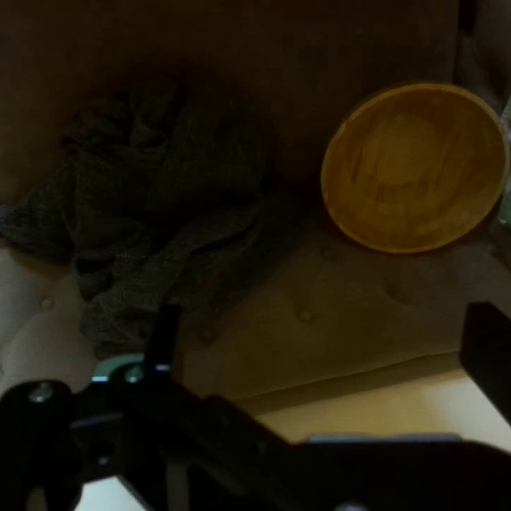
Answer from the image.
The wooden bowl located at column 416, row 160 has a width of 27cm.
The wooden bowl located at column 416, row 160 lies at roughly 84cm from the camera.
